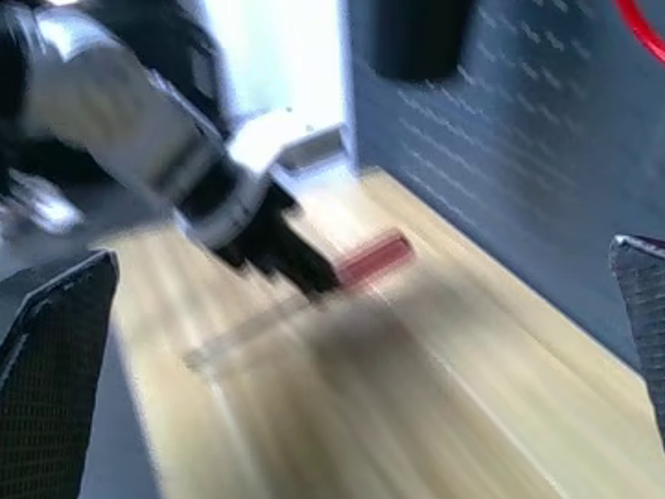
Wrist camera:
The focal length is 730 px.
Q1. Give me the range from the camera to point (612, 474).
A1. 394 millimeters

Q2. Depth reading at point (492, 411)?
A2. 438 millimeters

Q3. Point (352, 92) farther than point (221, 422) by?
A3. 328 millimeters

